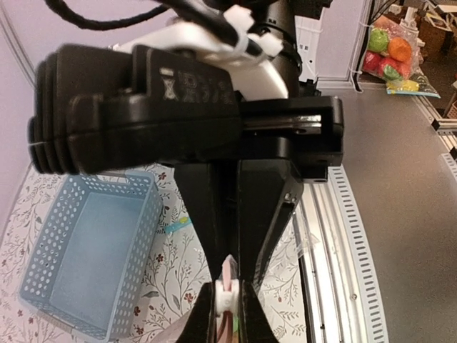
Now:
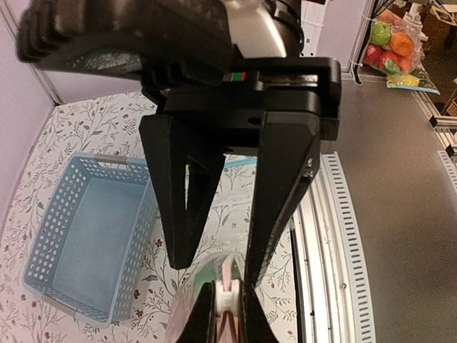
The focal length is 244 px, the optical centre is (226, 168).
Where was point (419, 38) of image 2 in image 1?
[416, 43]
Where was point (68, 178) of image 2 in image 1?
[66, 192]
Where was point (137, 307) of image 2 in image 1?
[137, 324]
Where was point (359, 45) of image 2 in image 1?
[358, 52]
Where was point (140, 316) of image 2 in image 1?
[140, 334]
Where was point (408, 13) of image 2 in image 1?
[404, 19]
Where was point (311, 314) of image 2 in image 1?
[321, 327]
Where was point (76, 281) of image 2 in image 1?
[74, 297]
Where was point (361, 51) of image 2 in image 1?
[360, 58]
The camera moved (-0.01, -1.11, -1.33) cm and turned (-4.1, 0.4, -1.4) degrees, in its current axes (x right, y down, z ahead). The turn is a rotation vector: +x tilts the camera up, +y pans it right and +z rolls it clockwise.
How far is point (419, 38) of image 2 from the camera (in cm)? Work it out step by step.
Same point in image 1: (416, 43)
Lens distortion: too large to triangulate
Depth ≈ 52.0 cm
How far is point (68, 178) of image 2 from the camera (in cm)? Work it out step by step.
Same point in image 1: (66, 192)
Lens distortion: too large to triangulate
Depth ≈ 43.5 cm
